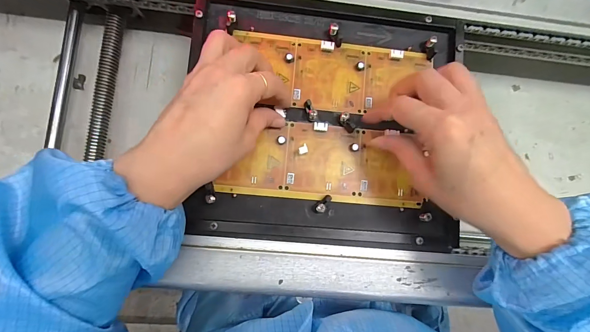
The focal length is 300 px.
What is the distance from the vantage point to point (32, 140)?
367mm

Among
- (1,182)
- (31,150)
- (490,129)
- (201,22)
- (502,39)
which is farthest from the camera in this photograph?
(31,150)

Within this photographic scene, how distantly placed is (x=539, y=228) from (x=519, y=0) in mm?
256

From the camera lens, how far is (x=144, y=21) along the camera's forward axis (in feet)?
1.250

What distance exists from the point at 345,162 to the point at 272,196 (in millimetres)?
78

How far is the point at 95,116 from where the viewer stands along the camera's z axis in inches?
13.43

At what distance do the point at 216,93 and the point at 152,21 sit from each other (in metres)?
0.259

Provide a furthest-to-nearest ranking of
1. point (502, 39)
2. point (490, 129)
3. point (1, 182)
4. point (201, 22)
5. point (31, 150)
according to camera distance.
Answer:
point (31, 150) > point (502, 39) > point (201, 22) > point (1, 182) > point (490, 129)

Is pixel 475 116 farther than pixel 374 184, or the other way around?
pixel 374 184

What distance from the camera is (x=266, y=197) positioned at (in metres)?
0.284

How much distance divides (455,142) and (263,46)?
197 mm

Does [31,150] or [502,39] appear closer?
[502,39]

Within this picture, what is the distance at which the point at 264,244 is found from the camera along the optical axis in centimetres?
27.6

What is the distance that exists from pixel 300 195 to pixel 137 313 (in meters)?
0.946

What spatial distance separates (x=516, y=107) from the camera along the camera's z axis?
1.397 ft

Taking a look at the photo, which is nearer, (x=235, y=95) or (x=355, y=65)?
(x=235, y=95)

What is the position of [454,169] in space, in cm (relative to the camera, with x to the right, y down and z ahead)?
(10.7, 0.2, 20.0)

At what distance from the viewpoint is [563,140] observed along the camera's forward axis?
1.405 ft

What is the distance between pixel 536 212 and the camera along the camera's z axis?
0.197m

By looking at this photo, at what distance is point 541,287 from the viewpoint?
18.6 centimetres

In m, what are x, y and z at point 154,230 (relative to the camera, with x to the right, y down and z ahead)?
(-0.089, 0.041, 0.188)

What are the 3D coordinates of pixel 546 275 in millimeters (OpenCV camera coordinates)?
(154, 67, 182)

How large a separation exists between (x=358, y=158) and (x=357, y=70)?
89 millimetres
